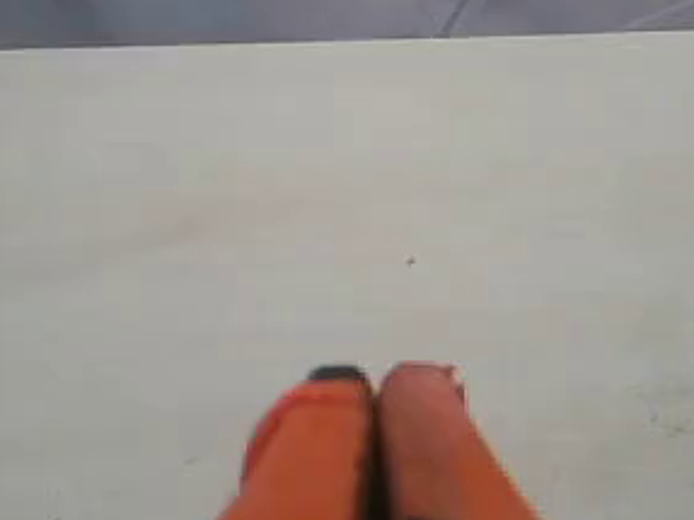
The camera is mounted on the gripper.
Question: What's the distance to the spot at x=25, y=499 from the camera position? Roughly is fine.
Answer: Depth: 392mm.

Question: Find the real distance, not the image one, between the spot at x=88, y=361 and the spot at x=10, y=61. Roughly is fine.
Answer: ~289mm

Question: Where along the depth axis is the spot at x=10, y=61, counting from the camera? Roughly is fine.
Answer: Roughly 676mm.

